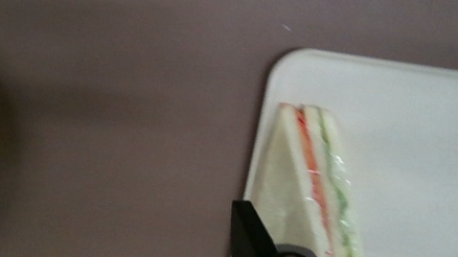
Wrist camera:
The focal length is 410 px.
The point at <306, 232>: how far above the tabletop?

About 8.1 centimeters.

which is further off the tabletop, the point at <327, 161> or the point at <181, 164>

The point at <327, 161>.

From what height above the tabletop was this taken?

About 35.5 centimeters.

